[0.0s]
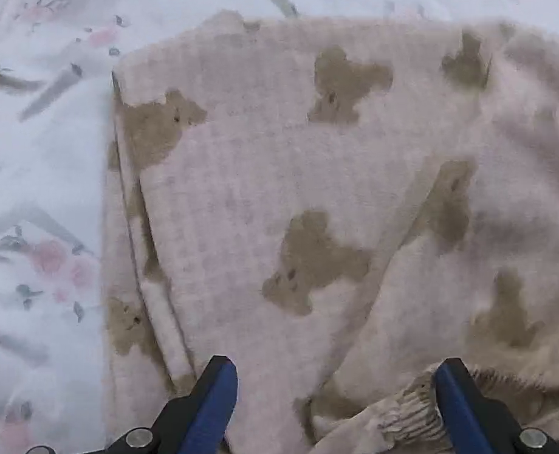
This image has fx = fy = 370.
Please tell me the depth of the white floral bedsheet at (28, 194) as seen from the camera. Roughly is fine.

The range from the camera to the white floral bedsheet at (28, 194) is 169 mm.

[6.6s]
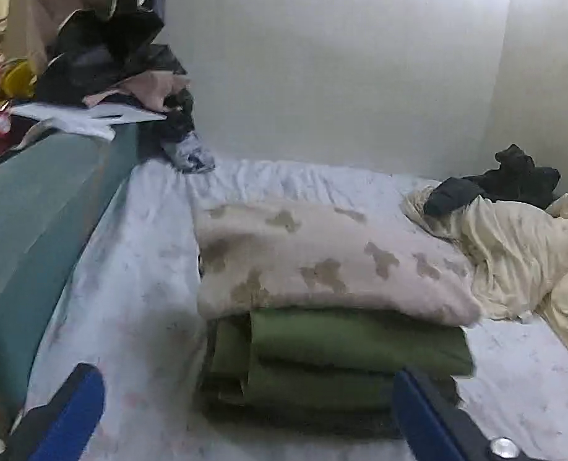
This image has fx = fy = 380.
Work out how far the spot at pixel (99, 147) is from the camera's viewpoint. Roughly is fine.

The depth of the spot at pixel (99, 147) is 571 mm.

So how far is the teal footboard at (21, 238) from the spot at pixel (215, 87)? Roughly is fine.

The estimated distance from the spot at pixel (215, 87) to the teal footboard at (21, 238) is 1126 mm.

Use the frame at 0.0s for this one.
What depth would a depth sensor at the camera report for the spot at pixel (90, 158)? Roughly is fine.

Judging by eye, the spot at pixel (90, 158) is 175 mm from the camera.

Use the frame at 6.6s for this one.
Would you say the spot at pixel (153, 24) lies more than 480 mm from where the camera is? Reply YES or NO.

YES

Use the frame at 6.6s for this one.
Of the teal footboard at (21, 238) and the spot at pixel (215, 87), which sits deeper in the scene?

Between the teal footboard at (21, 238) and the spot at pixel (215, 87), the object deeper in the scene is the spot at pixel (215, 87).

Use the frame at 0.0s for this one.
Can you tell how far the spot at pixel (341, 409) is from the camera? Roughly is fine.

Looking through the camera, the spot at pixel (341, 409) is about 146 mm away.

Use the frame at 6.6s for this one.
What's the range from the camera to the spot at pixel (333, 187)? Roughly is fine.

Relative to the camera, the spot at pixel (333, 187) sits at a depth of 1217 mm.

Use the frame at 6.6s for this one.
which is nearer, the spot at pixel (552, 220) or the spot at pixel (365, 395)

Comparing the spot at pixel (552, 220) and the spot at pixel (365, 395), the smaller distance from the camera belongs to the spot at pixel (365, 395).

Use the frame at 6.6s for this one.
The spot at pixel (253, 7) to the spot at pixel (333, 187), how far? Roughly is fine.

The Euclidean distance from the spot at pixel (253, 7) to the spot at pixel (333, 187) measures 714 mm.

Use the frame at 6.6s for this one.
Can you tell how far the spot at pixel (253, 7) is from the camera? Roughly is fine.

The spot at pixel (253, 7) is at a depth of 1202 mm.

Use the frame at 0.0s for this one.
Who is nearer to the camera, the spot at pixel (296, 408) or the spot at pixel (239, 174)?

Of the spot at pixel (296, 408) and the spot at pixel (239, 174), the one in front from the camera's view is the spot at pixel (296, 408).

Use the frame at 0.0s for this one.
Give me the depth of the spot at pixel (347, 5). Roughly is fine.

The spot at pixel (347, 5) is at a depth of 199 mm.

